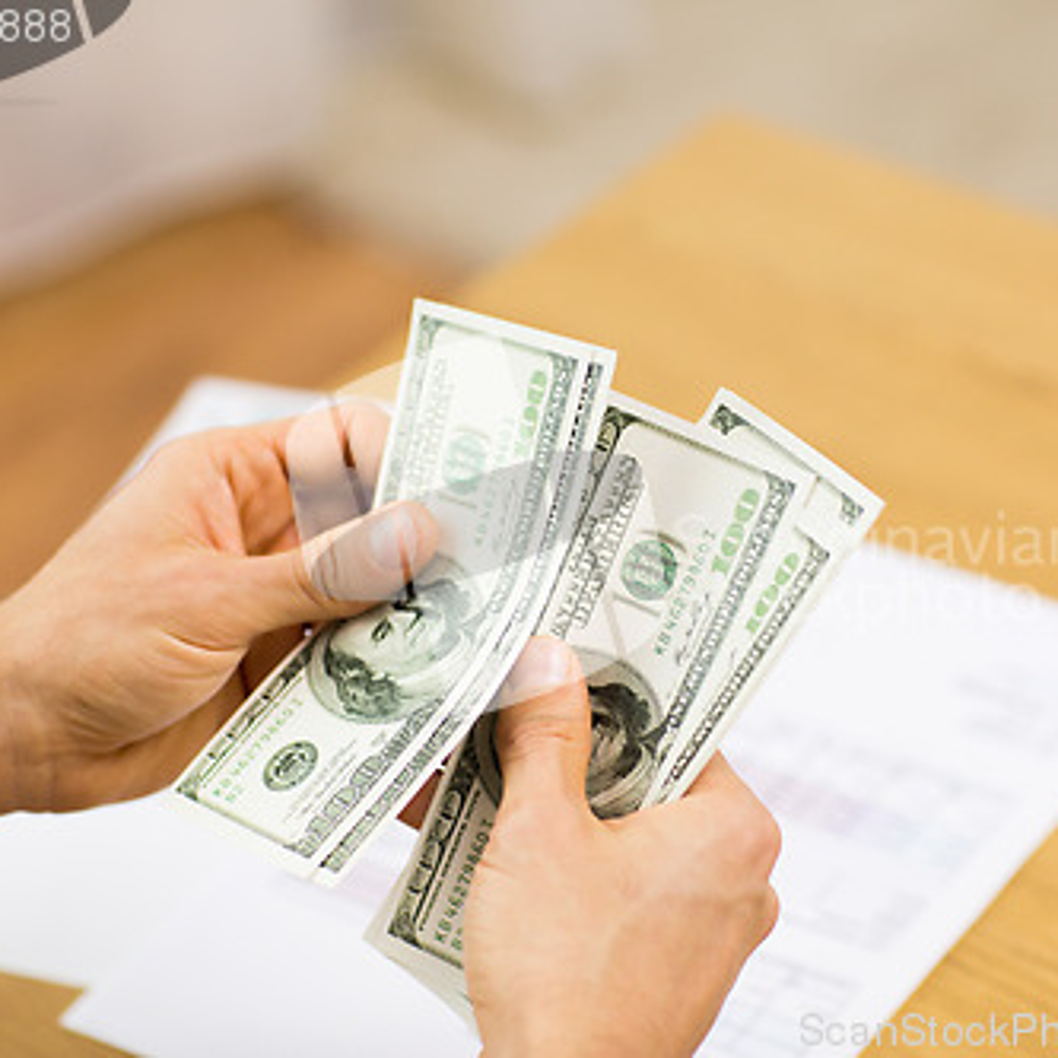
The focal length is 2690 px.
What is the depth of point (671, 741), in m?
0.677
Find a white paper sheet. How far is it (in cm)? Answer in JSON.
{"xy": [843, 779], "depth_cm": 76.6}
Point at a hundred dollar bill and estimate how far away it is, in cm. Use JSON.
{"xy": [621, 640], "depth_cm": 68.6}
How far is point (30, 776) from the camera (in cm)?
73.2
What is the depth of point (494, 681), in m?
0.670
